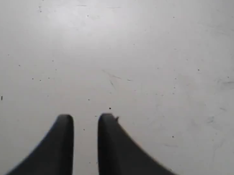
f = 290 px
Estimate how far from the lens pixel (210, 67) is. Answer in mm.
I'd say 320 millimetres.
Give me the depth of pixel (8, 109). Answer in mm.
Estimated at 283 millimetres.
Tell me how far into the scene pixel (176, 104) sits, measured from the camera. Answer in mm.
Roughly 308 millimetres.
what is distance between pixel (176, 104) and pixel (97, 94)
Answer in mm.
I get 82 millimetres.
Quick one: depth of pixel (74, 31)? Answer in mm.
Maybe 306 millimetres.
